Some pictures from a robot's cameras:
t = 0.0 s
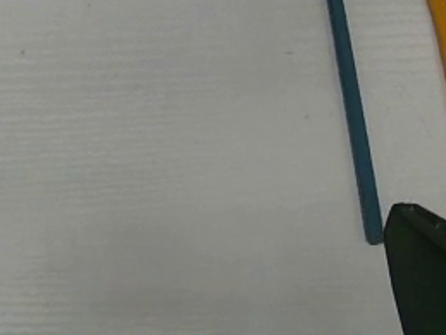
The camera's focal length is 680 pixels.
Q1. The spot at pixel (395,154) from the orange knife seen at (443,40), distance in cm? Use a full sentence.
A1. Between the spot at pixel (395,154) and the orange knife seen at (443,40), the distance is 4.9 cm.

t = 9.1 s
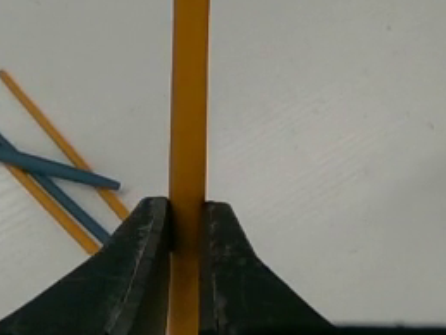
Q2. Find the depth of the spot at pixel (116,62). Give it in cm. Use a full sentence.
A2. The spot at pixel (116,62) sits 39.1 cm from the camera.

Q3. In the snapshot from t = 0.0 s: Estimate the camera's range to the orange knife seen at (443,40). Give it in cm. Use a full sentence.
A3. Relative to the camera, the orange knife seen at (443,40) sits at a depth of 26.8 cm.

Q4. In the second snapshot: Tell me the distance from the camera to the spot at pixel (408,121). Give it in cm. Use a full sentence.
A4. The spot at pixel (408,121) lies at roughly 41.7 cm from the camera.

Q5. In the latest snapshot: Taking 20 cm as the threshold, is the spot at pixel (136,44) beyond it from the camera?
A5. Yes

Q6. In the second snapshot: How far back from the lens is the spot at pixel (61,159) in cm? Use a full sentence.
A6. Seen from the camera, the spot at pixel (61,159) lies at a depth of 37.2 cm.

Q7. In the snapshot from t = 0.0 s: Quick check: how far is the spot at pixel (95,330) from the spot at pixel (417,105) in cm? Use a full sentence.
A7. The distance of the spot at pixel (95,330) from the spot at pixel (417,105) is about 15.8 cm.

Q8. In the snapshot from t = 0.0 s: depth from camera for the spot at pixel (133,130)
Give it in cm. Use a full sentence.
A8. The distance from the camera to the spot at pixel (133,130) is 26.1 cm.

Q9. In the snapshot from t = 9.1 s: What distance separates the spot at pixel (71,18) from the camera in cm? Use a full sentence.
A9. The depth at the spot at pixel (71,18) is 39.2 cm.

